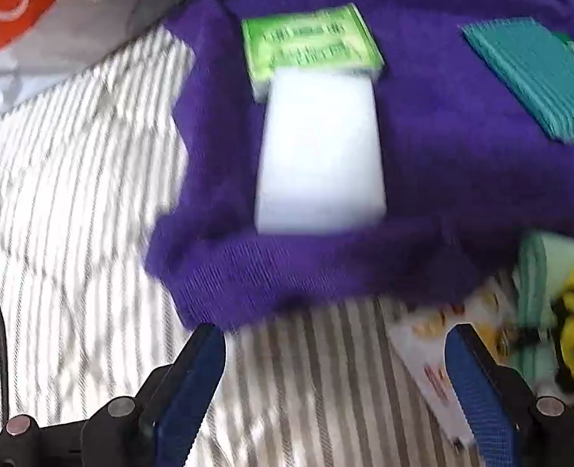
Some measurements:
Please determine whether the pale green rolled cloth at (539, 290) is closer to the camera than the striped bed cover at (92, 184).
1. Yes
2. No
1
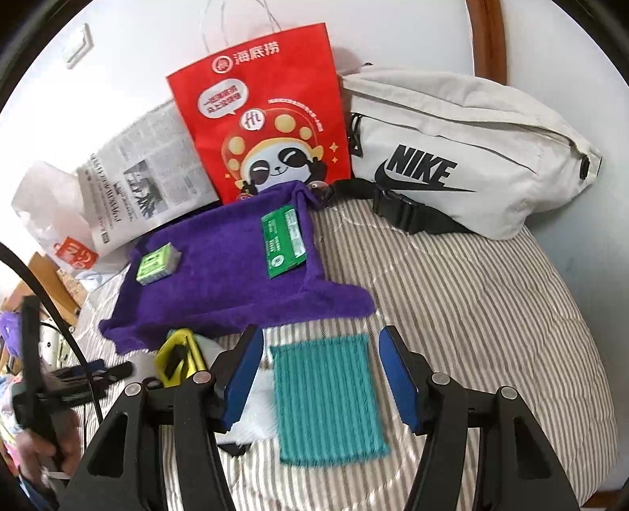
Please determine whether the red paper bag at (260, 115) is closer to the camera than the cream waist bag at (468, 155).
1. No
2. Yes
1
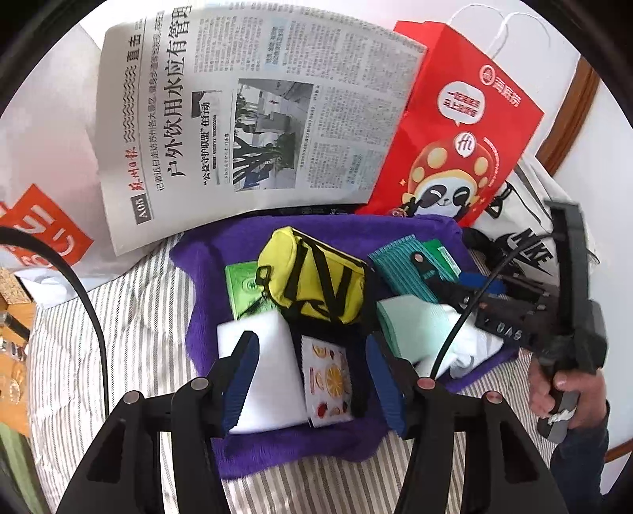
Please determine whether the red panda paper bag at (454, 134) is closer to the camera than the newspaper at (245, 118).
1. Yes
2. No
2
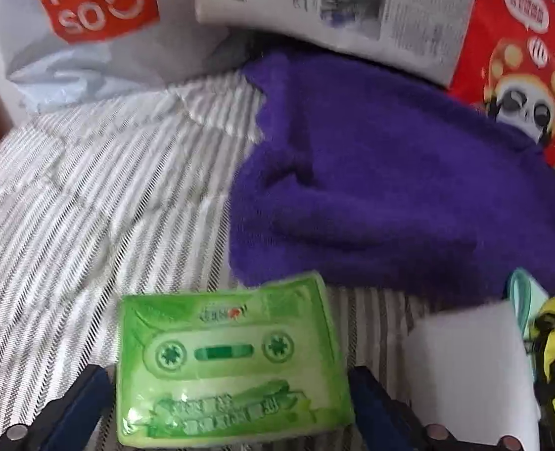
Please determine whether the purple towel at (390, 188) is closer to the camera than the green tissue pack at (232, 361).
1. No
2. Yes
1
